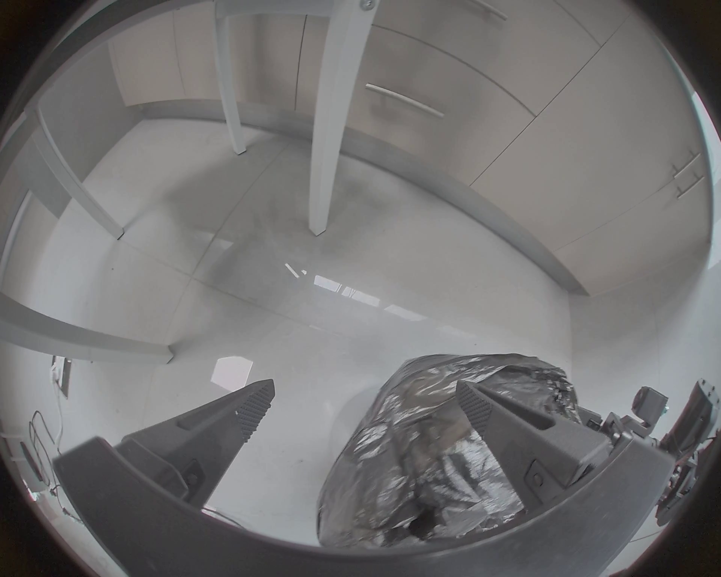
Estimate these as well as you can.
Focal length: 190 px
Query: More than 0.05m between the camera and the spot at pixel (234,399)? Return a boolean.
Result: true
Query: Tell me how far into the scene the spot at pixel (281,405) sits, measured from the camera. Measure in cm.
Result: 27.5cm
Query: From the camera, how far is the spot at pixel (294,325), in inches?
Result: 12.6in
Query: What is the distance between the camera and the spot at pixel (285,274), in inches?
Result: 13.5in
